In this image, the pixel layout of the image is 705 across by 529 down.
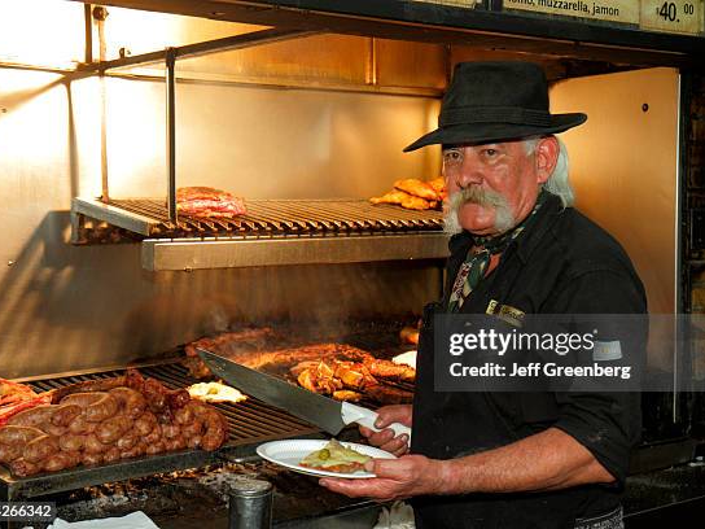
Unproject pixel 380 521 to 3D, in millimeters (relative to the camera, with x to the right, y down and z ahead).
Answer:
(109, 1006, 4003)

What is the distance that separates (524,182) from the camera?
3083 millimetres

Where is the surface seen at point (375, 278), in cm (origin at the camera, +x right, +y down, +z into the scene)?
(13, 8, 609)

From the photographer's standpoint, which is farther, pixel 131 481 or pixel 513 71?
pixel 131 481

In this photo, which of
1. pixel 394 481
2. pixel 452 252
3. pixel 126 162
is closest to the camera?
pixel 394 481

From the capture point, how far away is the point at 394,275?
6.17m

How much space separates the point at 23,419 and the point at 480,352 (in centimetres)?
170

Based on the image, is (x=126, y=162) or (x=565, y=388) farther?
(x=126, y=162)

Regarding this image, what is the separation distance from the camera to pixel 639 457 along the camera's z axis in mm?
4554

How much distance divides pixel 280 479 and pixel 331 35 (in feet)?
9.25

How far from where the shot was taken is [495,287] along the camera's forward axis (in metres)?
3.10

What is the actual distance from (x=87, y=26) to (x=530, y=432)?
3.18 metres

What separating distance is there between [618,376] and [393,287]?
11.3ft

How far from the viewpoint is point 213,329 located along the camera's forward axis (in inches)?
217

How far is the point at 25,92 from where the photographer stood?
484 cm

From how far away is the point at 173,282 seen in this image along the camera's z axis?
17.6ft

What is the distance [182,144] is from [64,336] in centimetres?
115

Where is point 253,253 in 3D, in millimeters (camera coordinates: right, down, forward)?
(-422, -47, 4360)

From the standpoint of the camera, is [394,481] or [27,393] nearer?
[394,481]

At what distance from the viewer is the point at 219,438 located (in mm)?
3757

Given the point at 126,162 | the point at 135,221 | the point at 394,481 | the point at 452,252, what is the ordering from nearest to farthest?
the point at 394,481 → the point at 452,252 → the point at 135,221 → the point at 126,162

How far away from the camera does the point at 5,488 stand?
10.9 ft

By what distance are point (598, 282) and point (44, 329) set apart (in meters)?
3.06
